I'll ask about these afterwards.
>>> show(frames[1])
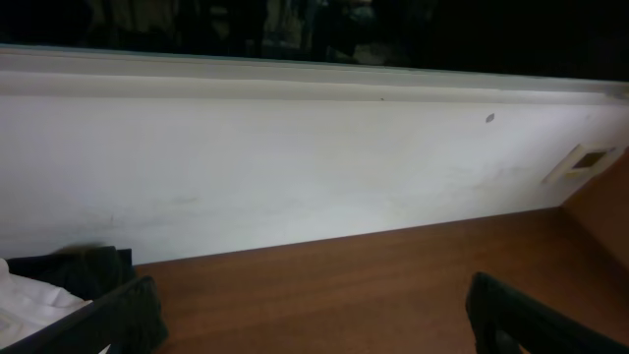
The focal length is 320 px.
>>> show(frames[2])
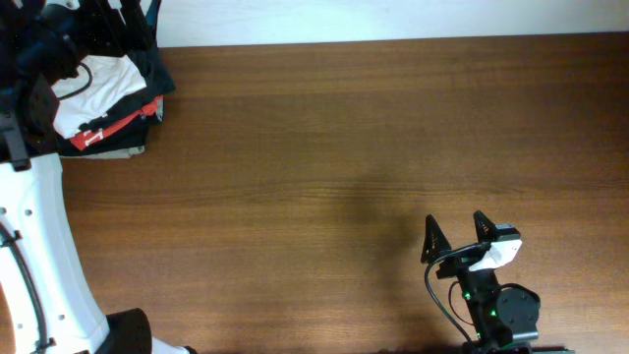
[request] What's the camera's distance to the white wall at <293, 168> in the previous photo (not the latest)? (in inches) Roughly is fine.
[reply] 21 in.
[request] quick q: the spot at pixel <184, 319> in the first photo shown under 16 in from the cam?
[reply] No.
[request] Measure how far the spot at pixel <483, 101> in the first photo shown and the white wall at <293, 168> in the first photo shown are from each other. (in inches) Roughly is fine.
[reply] 14 in.
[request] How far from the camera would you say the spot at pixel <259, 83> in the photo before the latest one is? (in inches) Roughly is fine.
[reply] 16 in.
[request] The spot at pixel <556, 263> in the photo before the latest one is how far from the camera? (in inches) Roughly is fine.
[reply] 32 in.
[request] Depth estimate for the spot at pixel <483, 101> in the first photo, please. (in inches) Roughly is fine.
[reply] 22 in.
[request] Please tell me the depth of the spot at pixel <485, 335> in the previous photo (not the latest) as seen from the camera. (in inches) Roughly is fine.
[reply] 3 in.
